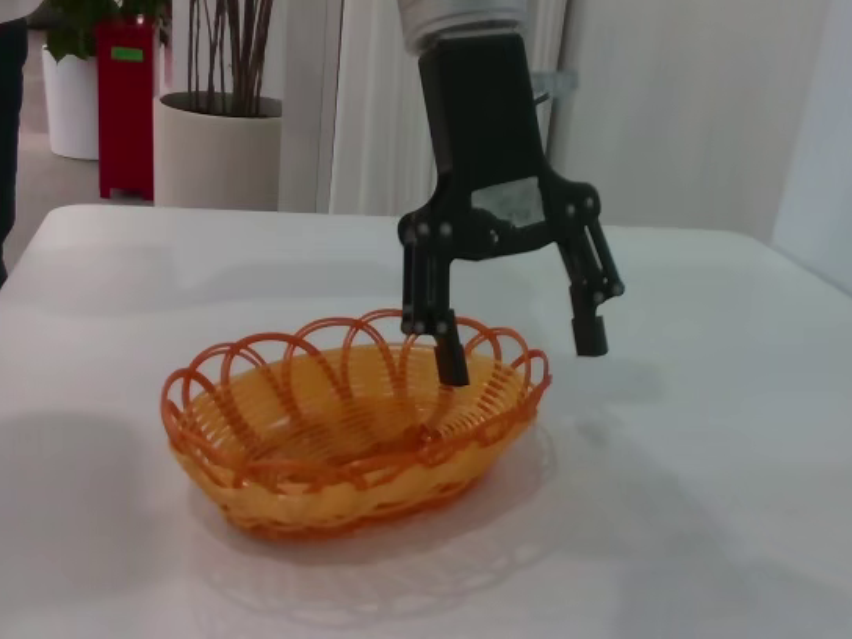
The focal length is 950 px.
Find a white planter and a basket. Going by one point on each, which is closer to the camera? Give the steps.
White planter: at (68, 79), depth ≈ 288.0 cm
Basket: at (318, 442), depth ≈ 41.8 cm
Comparison: 41.8 < 288.0
Closer to the camera: basket
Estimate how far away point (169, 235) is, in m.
0.687
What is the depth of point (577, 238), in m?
0.419
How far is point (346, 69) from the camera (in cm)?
163.5
